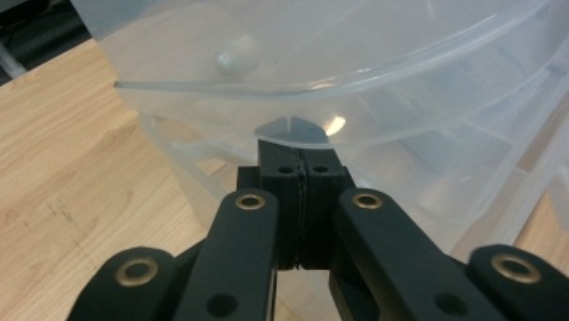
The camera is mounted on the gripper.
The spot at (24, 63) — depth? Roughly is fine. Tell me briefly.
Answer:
Somewhere near 151 centimeters.
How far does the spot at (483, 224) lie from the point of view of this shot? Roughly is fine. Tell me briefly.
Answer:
27 centimeters.
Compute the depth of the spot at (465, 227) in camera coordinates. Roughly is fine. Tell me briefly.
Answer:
About 26 centimeters from the camera.
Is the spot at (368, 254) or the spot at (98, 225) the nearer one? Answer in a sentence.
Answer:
The spot at (368, 254) is in front.
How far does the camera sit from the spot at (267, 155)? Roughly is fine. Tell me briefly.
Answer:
Looks like 10 centimeters.
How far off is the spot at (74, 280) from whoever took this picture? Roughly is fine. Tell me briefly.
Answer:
23 centimeters.
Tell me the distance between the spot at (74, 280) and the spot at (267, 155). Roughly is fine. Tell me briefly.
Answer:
Estimated: 21 centimeters.
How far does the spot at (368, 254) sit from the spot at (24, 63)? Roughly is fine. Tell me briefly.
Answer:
Somewhere around 195 centimeters.
